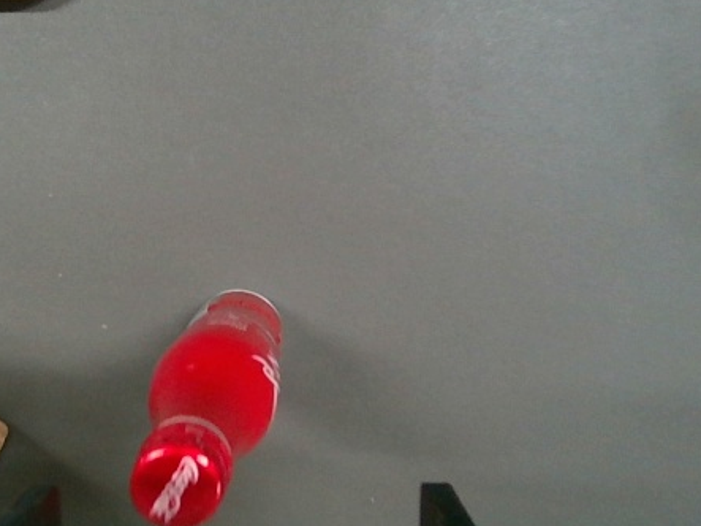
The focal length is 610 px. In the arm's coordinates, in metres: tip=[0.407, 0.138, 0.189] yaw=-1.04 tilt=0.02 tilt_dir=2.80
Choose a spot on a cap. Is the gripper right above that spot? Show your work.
Cap: at (179, 482)
Where the gripper would land: (248, 407)
Gap right in the picture ≈ -0.017 m
Gap up in the picture ≈ -0.004 m
Picture right, in the arm's axes = (cos(yaw), sin(yaw)) = (cos(-1.04), sin(-1.04)) = (0.506, -0.862)
Picture up, in the arm's axes = (-sin(yaw), cos(yaw)) = (0.862, 0.506)
Move = gap right × picture right + gap up × picture up = -0.017 × (0.506, -0.862) + (-0.004) × (0.862, 0.506) = (-0.012, 0.013) m
New position = tip + move = (0.407, 0.138) + (-0.012, 0.013) = (0.395, 0.151) m
Distance to move = √((-0.012)² + 0.013²) = 0.018 m
Lined up (within 0.02 m)? 0.018 < 0.02, so yes
